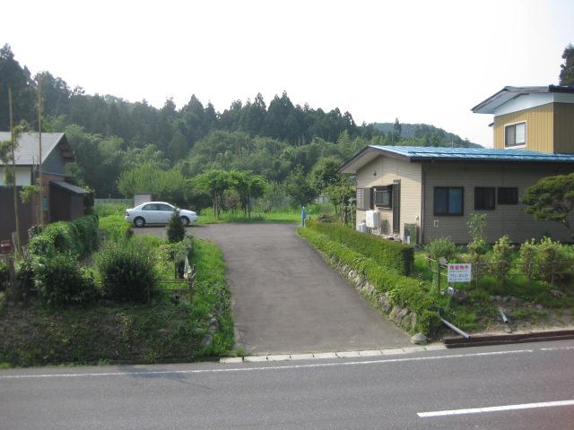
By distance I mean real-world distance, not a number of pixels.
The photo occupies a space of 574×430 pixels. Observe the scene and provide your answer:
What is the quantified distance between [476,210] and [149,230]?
50.0 ft

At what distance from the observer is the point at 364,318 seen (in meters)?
11.5

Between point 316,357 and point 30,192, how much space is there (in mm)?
9619

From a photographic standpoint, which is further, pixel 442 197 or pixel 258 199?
pixel 258 199

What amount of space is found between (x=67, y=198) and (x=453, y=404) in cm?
2069

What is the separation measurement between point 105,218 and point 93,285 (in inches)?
880

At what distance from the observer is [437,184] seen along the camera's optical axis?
16297mm

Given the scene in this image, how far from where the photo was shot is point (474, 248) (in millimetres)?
12461

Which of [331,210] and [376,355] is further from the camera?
[331,210]

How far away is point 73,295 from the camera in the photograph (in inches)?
414

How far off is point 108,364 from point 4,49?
5346cm

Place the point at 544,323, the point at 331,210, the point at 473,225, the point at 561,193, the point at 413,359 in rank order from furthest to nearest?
1. the point at 331,210
2. the point at 473,225
3. the point at 561,193
4. the point at 544,323
5. the point at 413,359

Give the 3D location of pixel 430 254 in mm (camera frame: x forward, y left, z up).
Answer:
(13227, -3779, -1048)

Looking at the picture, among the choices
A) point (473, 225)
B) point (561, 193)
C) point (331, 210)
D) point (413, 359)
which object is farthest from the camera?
point (331, 210)

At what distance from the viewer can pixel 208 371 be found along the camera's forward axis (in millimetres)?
8602

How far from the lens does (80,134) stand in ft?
177

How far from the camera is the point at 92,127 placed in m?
79.7

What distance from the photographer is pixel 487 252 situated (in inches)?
542

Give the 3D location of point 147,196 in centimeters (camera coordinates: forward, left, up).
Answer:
(3284, 909, 120)

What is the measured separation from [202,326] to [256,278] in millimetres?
4410

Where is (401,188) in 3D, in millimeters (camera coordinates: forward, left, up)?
(17500, -3972, 919)

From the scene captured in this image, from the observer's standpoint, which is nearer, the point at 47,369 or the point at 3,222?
the point at 47,369

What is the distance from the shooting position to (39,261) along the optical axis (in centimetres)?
1091
